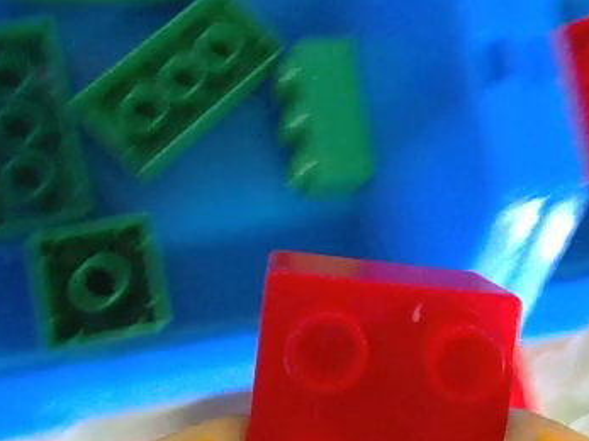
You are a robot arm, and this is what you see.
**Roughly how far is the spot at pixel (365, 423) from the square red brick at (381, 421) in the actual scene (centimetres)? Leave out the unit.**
0.2

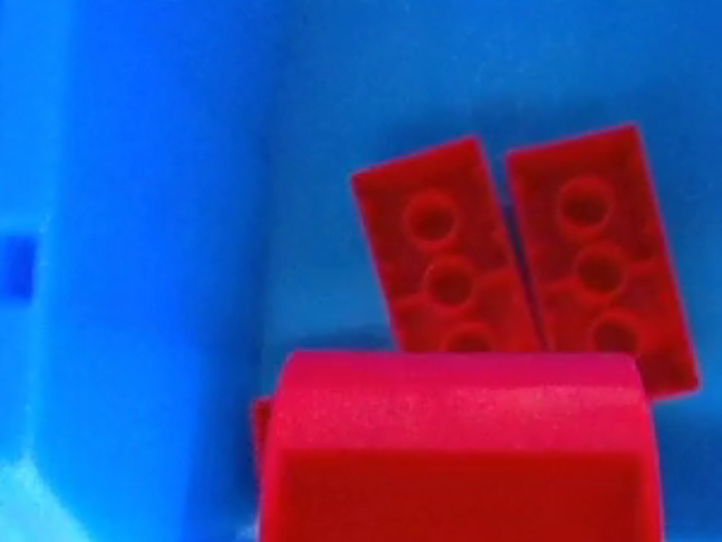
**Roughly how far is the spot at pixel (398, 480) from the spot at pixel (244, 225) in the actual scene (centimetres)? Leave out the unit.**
17.2

